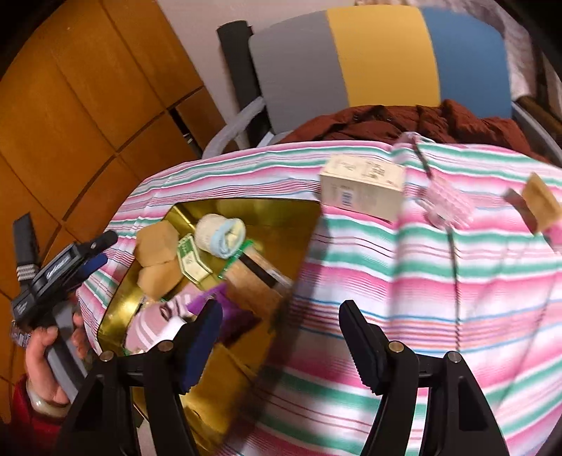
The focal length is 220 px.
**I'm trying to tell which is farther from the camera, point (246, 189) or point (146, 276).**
Point (246, 189).

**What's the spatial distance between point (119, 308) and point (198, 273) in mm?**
~164 mm.

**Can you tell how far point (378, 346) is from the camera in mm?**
~73 mm.

